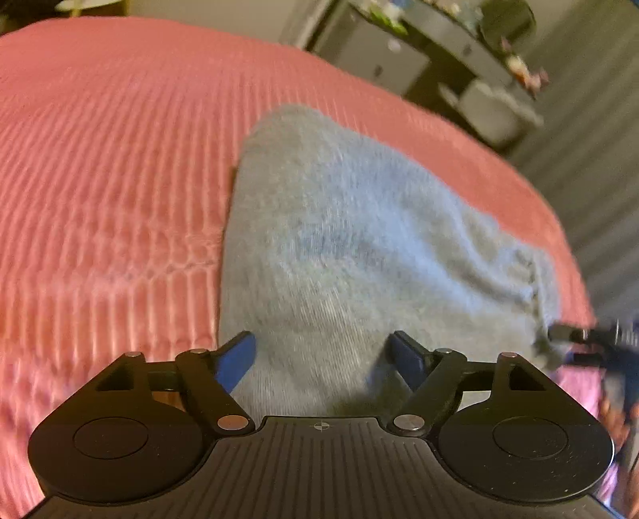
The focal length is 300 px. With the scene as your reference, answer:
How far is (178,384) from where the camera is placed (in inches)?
3.26

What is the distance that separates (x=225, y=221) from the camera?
0.19m

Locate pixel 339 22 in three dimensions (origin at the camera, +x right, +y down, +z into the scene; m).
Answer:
(0.075, -1.141, 1.068)

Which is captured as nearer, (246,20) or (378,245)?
(378,245)

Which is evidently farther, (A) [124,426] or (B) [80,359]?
(B) [80,359]

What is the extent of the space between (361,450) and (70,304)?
0.524ft

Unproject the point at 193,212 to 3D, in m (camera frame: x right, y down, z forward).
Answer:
(-0.086, -0.035, 0.184)

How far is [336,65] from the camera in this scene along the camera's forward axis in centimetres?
112.7

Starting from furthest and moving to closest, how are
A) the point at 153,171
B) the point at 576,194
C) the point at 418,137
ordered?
1. the point at 576,194
2. the point at 418,137
3. the point at 153,171

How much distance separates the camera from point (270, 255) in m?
0.15

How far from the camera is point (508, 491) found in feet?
0.12

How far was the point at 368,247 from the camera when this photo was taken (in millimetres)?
162

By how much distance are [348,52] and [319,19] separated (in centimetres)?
24.1

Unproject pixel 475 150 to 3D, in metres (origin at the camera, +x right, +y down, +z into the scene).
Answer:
(0.334, -0.254, 0.567)

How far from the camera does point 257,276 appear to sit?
143mm

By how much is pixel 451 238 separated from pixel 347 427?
182 millimetres

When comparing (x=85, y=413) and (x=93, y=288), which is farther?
(x=93, y=288)

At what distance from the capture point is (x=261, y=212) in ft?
0.53

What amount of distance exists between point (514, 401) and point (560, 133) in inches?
71.23

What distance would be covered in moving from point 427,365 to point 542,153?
1.78 meters

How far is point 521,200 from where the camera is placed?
57.9cm

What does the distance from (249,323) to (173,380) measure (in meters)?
0.06

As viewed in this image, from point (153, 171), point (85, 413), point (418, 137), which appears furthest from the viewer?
point (418, 137)
